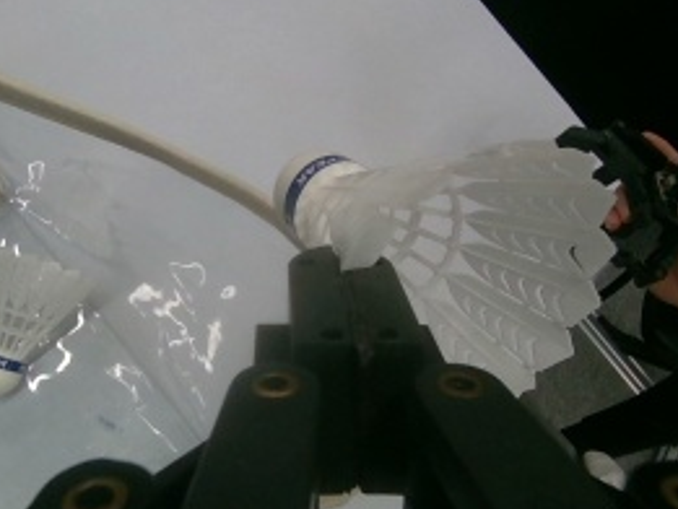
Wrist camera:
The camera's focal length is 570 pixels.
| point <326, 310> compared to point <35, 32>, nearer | point <326, 310> |
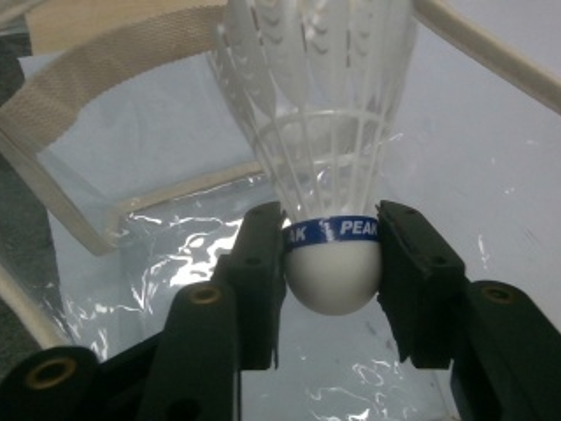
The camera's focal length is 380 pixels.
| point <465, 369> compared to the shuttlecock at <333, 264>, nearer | point <465, 369> |
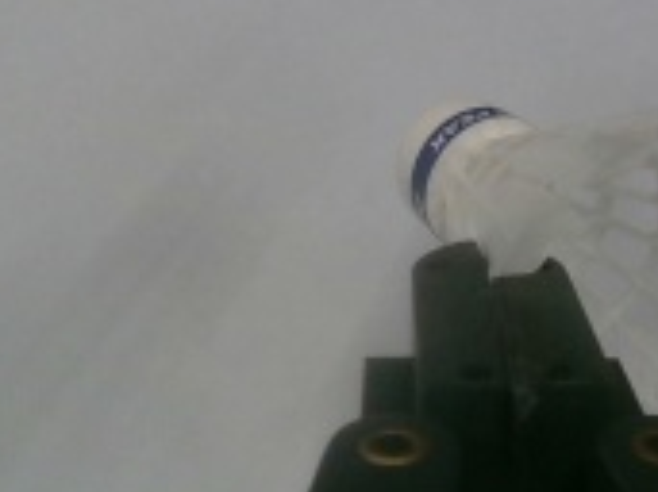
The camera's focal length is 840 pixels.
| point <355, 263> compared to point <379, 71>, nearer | point <355, 263> |
